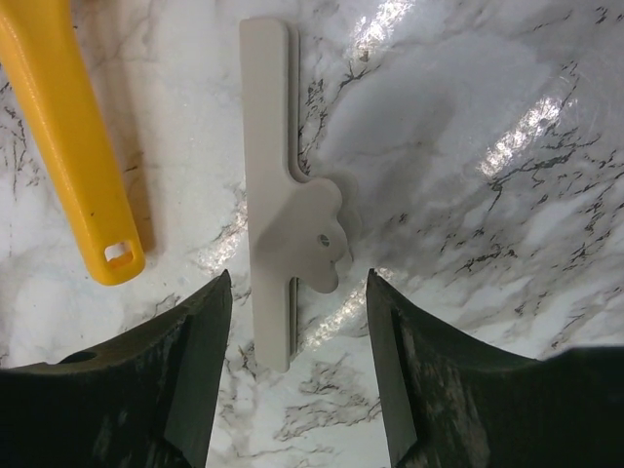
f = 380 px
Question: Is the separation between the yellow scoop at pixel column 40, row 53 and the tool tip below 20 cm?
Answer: Yes.

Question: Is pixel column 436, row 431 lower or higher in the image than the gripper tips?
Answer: Lower.

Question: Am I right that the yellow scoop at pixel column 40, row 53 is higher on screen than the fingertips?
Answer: Yes.

